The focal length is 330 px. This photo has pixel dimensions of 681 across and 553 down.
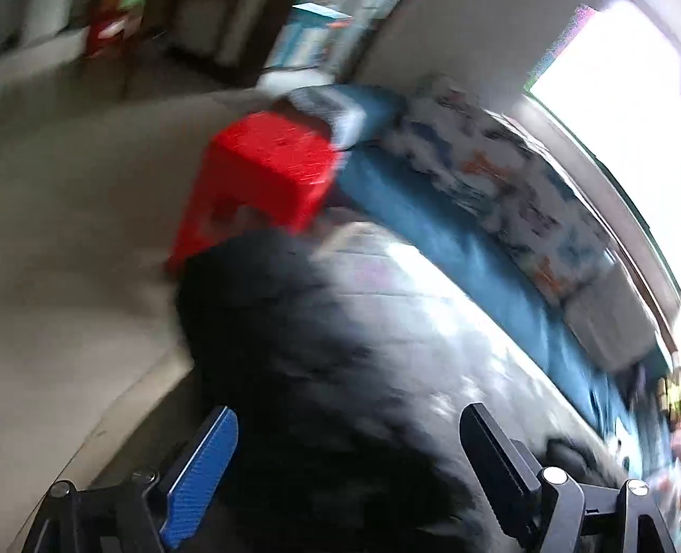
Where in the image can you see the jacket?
[346,374]

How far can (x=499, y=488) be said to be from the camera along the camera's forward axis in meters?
0.069

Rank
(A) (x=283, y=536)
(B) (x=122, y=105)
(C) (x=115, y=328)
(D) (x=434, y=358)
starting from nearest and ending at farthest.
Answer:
(A) (x=283, y=536) → (D) (x=434, y=358) → (C) (x=115, y=328) → (B) (x=122, y=105)

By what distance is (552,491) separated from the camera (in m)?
0.054

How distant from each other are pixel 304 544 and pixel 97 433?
0.160m

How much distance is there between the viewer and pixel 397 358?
0.973 ft

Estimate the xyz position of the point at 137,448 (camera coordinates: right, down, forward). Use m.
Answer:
(-0.140, 0.112, 0.167)

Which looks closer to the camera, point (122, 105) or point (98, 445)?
point (98, 445)

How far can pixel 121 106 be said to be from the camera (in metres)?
1.406

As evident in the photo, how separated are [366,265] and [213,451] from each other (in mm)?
292

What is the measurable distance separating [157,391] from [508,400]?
0.375m

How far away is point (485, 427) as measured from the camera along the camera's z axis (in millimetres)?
85

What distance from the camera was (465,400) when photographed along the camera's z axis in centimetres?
30.6

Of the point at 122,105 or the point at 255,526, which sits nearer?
the point at 255,526

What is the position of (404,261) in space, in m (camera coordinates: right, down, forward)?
(0.079, -0.019, 0.398)

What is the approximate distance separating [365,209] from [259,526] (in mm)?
1083

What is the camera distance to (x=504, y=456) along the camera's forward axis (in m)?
0.072

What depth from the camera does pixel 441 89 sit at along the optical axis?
1373mm

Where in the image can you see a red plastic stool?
(261, 182)
